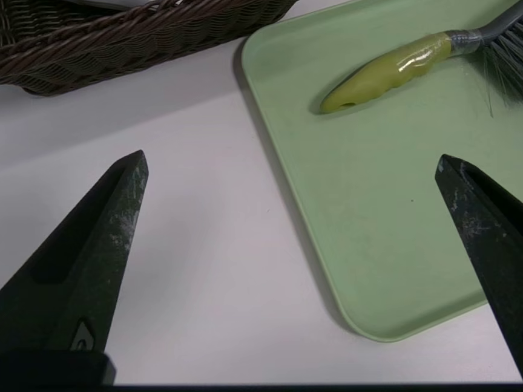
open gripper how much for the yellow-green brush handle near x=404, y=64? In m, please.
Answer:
0.027 m
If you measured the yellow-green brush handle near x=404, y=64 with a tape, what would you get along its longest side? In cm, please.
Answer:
11.7 cm
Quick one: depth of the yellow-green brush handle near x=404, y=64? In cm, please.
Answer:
30.9 cm
